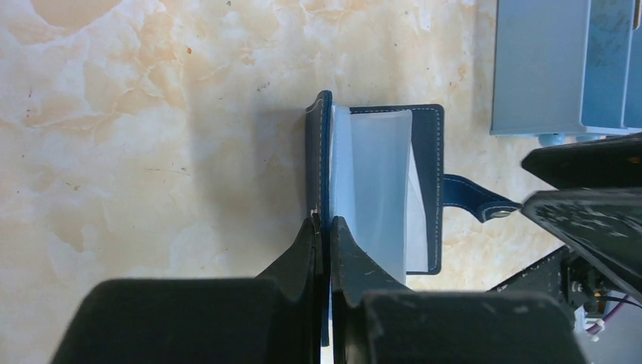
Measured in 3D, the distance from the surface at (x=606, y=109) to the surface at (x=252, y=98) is 29.8 centimetres.
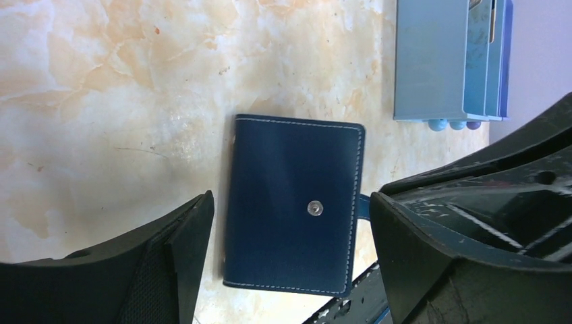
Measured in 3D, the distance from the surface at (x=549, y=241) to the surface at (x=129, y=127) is 22.0 centimetres.
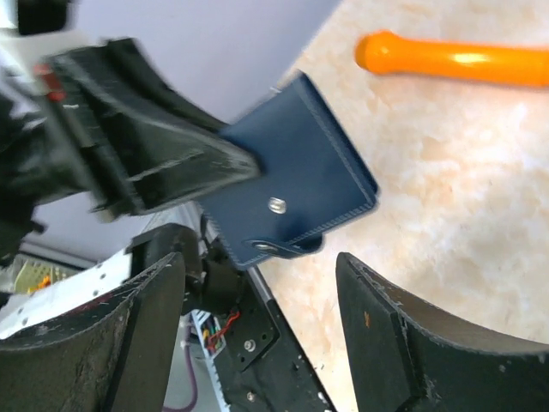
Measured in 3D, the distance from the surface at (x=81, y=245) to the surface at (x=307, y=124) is 65.8 centimetres.
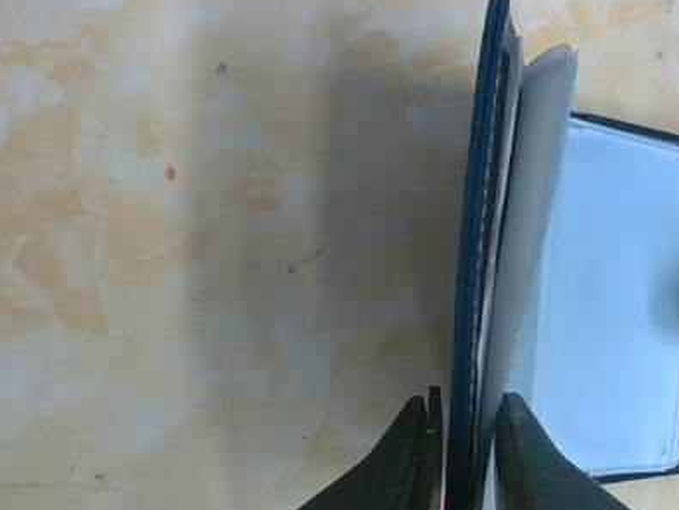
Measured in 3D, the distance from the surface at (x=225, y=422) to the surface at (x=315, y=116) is 7.1 centimetres.
